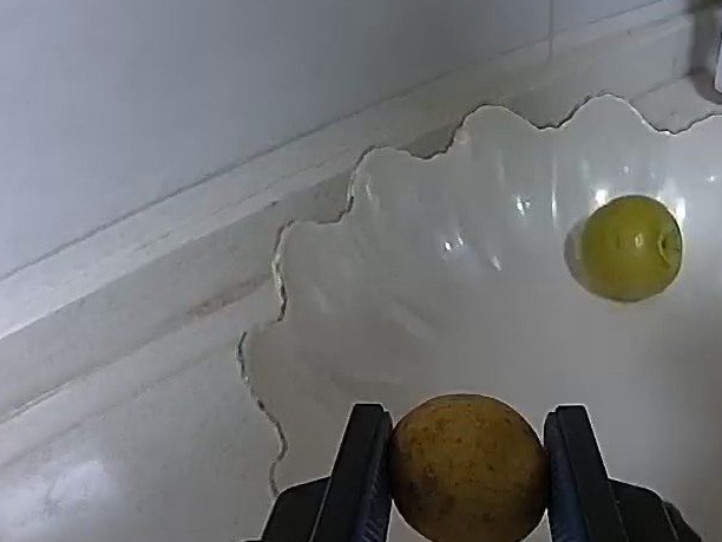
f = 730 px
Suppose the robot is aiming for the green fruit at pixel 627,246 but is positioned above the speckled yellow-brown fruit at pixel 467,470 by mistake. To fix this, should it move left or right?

right

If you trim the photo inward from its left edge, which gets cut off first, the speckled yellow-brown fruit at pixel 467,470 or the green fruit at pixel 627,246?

the speckled yellow-brown fruit

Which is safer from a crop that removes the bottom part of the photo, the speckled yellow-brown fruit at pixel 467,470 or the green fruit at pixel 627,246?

the green fruit

